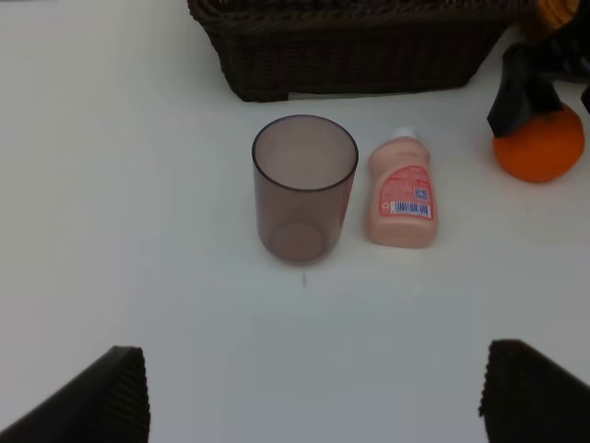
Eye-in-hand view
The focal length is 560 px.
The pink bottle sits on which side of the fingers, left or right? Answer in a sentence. The pink bottle lies to the gripper's right.
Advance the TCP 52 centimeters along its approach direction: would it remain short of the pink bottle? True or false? False.
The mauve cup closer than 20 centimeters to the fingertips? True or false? False.
